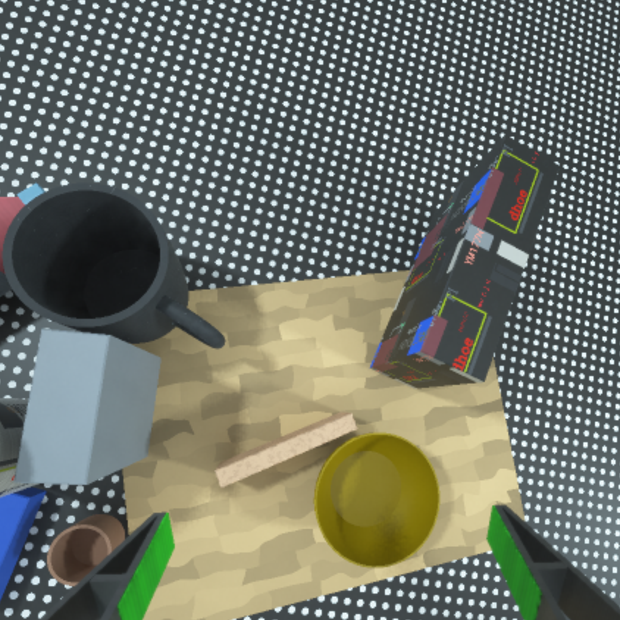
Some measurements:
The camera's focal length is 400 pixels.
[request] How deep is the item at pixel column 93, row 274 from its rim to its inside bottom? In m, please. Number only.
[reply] 0.076
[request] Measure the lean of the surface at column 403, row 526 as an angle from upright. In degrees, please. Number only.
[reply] 31
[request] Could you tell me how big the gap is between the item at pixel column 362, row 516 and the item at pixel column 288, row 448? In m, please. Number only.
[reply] 0.004
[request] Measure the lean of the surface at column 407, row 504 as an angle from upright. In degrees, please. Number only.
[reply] 38
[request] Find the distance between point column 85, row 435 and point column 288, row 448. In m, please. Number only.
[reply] 0.115
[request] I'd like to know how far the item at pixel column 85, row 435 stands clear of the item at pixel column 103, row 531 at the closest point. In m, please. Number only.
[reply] 0.038
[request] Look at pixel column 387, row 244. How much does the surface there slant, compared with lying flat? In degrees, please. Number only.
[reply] 0
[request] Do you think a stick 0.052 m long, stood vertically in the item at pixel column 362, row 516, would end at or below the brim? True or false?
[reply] false
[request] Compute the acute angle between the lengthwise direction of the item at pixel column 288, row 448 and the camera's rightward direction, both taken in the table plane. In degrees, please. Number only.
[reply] 21
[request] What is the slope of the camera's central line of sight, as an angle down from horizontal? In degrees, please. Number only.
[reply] 75
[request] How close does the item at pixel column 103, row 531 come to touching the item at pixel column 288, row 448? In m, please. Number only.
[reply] 0.072
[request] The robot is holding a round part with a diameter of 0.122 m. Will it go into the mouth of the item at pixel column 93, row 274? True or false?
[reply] false
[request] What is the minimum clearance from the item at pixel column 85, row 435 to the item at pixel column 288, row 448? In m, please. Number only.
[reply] 0.049
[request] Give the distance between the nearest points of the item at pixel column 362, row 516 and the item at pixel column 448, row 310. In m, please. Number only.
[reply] 0.042
